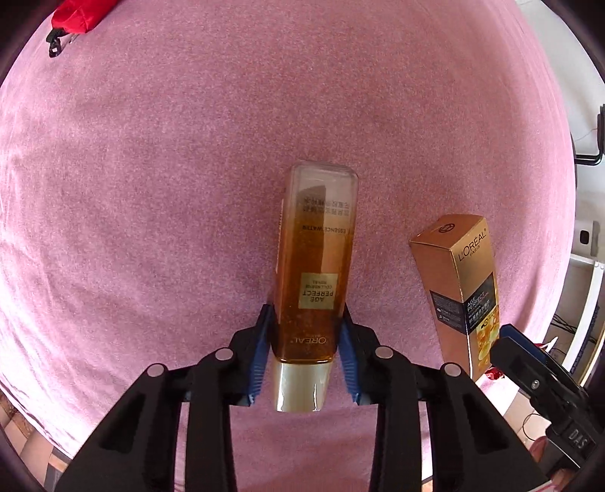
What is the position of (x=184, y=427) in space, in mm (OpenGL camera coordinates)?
(-89, -131, -120)

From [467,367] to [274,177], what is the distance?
0.536 ft

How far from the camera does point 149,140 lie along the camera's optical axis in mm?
83

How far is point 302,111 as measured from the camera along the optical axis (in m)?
0.095

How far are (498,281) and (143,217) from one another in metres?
0.250

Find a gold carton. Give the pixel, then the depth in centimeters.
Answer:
[459, 280], 9.3 centimeters

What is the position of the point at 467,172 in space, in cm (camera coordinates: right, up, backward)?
(10.7, 5.3, -11.8)

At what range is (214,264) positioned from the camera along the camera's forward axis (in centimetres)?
10.2

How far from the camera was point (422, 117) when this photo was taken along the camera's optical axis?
106 mm

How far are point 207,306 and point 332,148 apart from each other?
3.81 inches

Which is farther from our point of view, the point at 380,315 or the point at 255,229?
the point at 380,315

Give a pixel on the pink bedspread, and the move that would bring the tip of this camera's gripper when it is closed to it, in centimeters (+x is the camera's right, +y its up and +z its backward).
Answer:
(151, 189), offset (-7.1, 6.4, 4.2)

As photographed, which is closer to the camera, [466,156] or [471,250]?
[471,250]

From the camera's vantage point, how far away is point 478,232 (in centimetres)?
9.0

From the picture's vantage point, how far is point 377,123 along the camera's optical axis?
10.3 centimetres

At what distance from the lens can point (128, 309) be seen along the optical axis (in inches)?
3.79

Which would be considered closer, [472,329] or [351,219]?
[351,219]

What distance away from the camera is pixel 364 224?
11.2 centimetres

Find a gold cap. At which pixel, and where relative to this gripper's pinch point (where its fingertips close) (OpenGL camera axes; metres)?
(301,386), offset (-0.001, -0.022, 0.044)

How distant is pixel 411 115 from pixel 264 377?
0.563 feet
